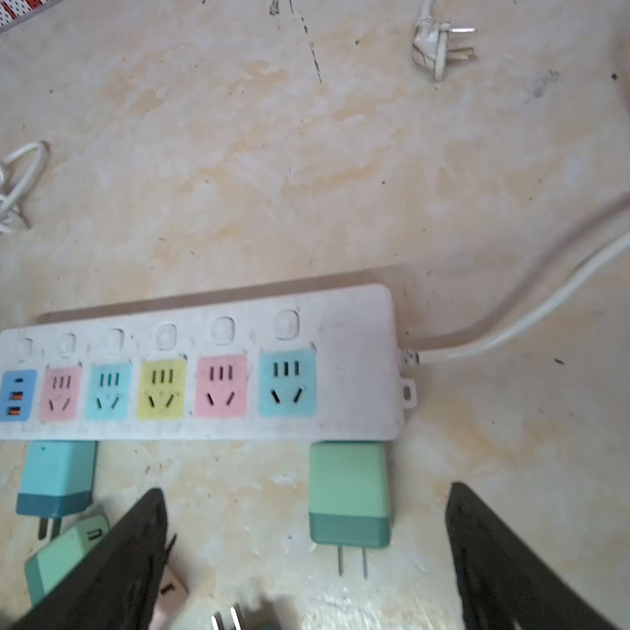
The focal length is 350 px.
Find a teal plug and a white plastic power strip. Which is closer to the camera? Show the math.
Teal plug: pixel (55, 490), depth ≈ 23.3 cm
White plastic power strip: pixel (283, 367), depth ≈ 20.5 cm
Compare the depths: 20.5 < 23.3
Answer: white plastic power strip
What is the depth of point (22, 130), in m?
0.389
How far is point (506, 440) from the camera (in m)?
0.190
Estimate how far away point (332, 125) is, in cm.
27.1
